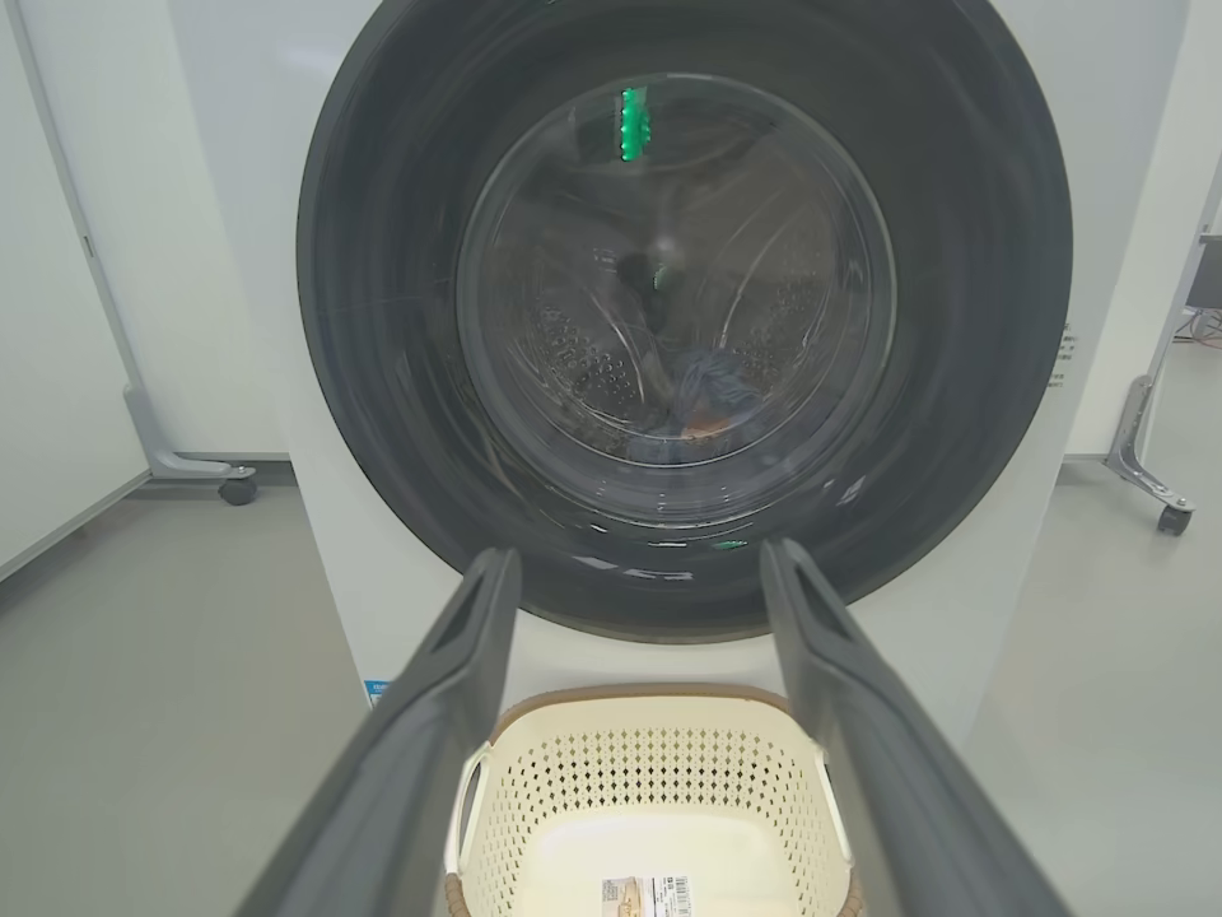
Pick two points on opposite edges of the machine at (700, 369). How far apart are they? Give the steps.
Physical span ≈ 58.2 cm
Endpoints: (270, 369), (1083, 369)
Apparent span = 1083 - 270 = 813 px
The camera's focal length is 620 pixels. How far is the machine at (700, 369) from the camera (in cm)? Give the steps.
Depth = focal length · physical span / apparent span = 620 · 58.2 / 813 = 44.4 cm
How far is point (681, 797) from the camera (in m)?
0.59
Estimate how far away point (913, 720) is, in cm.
7.4
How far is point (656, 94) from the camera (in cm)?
37.5
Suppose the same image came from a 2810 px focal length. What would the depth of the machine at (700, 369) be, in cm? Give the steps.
Depth = focal length · physical span / apparent span = 2810 · 58.2 / 813 = 201.2 cm
